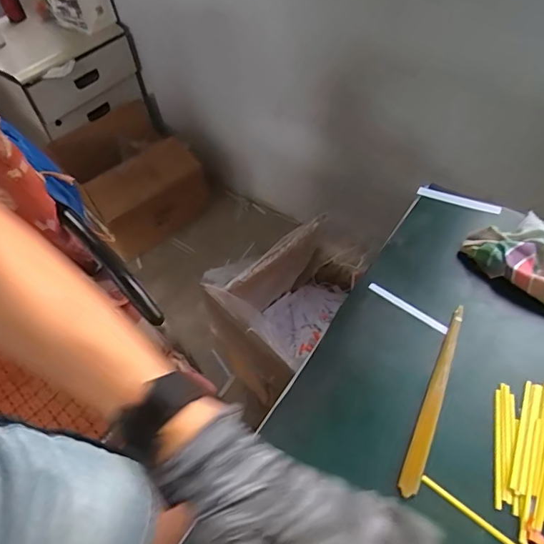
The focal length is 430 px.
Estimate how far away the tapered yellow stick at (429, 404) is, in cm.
44.2
